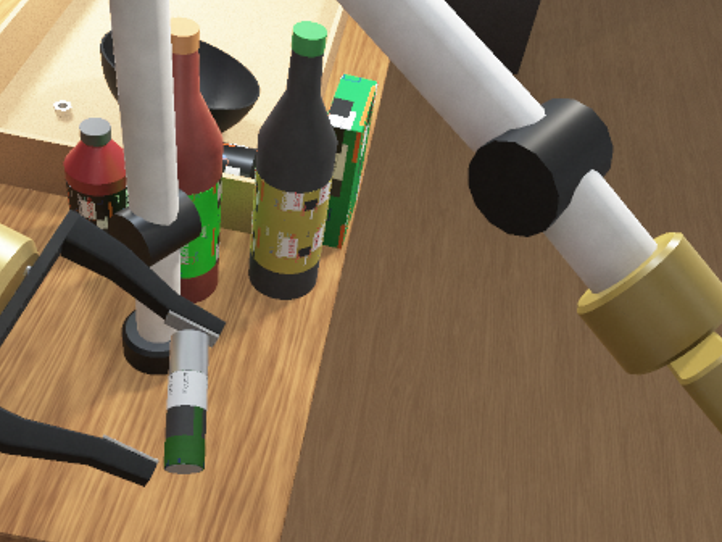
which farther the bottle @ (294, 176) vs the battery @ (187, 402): bottle
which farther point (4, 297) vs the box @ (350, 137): box @ (350, 137)
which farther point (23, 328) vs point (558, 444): point (558, 444)
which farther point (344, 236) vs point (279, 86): point (279, 86)
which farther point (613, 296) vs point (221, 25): point (221, 25)
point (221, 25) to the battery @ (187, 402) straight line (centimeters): 102.3
